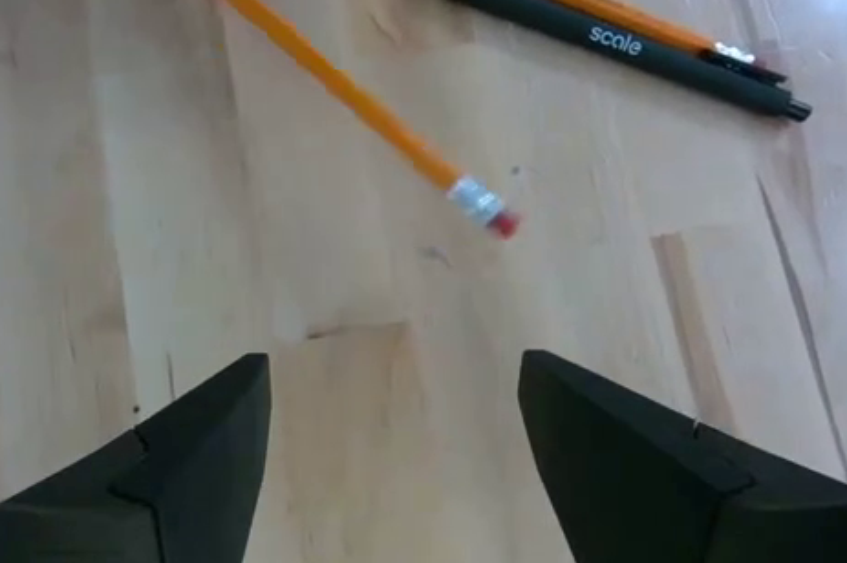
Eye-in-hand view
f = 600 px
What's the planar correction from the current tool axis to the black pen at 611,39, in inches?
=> right: 3.1 / up: 2.5
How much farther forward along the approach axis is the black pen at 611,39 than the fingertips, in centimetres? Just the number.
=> 12.4
